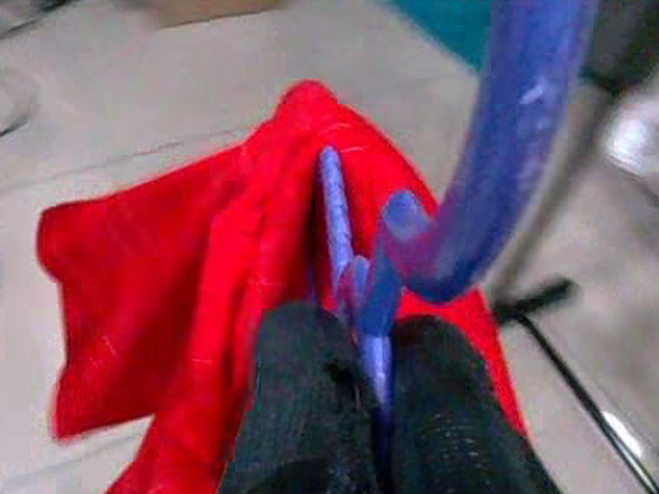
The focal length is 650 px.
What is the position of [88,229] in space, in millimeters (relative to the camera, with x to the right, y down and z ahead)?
(-109, -8, 292)

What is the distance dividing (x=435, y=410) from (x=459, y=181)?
0.025 meters

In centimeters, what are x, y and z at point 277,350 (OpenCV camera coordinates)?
(-0.6, 1.2, 7.3)

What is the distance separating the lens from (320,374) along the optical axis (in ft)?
0.226

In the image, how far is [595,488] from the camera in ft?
2.826

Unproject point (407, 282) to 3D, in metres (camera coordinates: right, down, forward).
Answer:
(0.008, 0.004, 0.064)

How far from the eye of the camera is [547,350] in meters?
0.990

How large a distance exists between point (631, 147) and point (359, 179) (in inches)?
20.88

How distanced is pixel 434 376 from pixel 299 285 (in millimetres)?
71

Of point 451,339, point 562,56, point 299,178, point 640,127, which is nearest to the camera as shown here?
point 562,56

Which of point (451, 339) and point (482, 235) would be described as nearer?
point (482, 235)

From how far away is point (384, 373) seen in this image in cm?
7.7

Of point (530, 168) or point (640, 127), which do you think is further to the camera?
point (640, 127)

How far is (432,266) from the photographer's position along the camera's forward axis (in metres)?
0.059

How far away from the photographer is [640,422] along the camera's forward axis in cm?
92.9

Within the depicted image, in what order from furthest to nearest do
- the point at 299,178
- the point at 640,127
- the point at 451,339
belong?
the point at 640,127 → the point at 299,178 → the point at 451,339

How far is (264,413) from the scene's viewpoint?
0.066 m

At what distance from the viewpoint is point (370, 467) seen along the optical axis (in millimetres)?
63

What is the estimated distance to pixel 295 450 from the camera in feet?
0.200

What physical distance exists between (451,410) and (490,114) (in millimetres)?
30

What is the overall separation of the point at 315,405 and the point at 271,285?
0.245 feet

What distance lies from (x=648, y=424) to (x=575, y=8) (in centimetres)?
101.4

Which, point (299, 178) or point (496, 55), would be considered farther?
point (299, 178)
